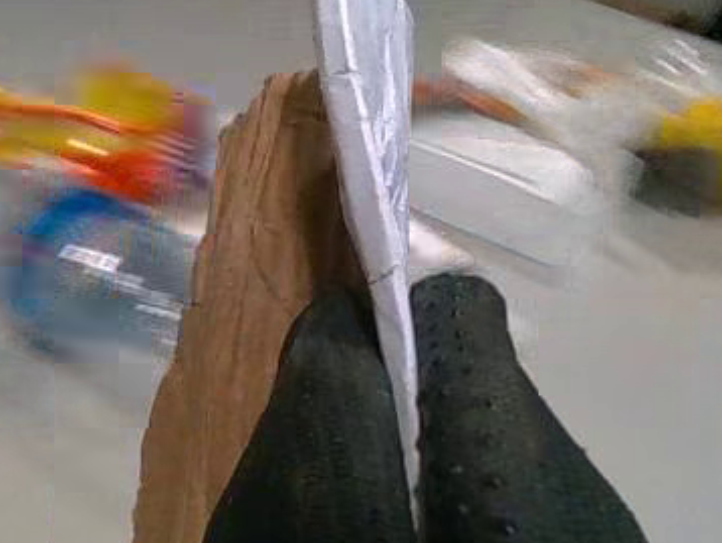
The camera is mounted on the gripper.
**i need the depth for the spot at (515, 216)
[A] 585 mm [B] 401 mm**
[B]

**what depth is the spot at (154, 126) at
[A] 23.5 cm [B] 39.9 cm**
[B]

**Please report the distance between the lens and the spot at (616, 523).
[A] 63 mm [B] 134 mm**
[A]

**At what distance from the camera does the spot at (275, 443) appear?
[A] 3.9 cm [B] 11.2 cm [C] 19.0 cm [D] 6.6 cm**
[D]

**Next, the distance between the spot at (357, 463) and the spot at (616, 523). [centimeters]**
2.0 cm

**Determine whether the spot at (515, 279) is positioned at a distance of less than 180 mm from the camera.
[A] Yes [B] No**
[B]

